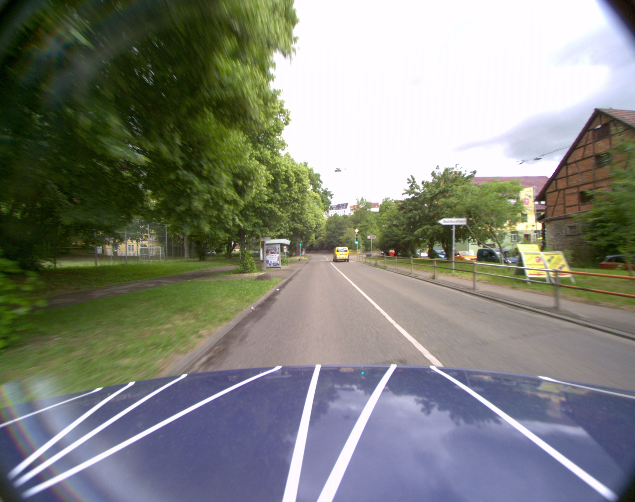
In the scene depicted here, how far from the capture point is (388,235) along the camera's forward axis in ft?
94.6

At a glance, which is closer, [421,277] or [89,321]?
[89,321]

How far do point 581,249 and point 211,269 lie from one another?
30618 mm

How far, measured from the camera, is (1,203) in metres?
5.45

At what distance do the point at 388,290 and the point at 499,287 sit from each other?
3717 millimetres

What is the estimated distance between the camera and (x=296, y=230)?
86.9 ft

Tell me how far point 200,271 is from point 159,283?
6965 millimetres

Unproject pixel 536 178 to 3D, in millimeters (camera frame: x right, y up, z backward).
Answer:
(39059, 13423, -40027)

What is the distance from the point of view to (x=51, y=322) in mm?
5251

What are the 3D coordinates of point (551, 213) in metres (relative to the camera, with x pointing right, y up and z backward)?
(20.56, 3.53, -19.70)

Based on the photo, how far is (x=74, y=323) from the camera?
5.00 m

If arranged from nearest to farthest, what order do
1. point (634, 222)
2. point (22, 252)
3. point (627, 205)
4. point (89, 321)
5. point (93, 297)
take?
1. point (89, 321)
2. point (627, 205)
3. point (634, 222)
4. point (93, 297)
5. point (22, 252)

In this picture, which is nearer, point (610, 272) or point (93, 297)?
point (93, 297)

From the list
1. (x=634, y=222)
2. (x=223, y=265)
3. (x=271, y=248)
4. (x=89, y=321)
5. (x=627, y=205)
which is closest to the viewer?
(x=89, y=321)

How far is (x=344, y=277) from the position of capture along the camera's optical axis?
12442 millimetres

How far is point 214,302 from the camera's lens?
698 centimetres

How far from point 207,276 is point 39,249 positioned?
8220 millimetres

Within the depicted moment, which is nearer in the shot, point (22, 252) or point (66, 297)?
point (66, 297)

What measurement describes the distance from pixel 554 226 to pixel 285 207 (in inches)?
919

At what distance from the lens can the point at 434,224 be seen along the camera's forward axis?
17.5m

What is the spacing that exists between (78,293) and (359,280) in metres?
12.5

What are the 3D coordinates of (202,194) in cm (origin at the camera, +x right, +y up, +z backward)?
(-232, 118, -445)

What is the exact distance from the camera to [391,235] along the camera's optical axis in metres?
28.6
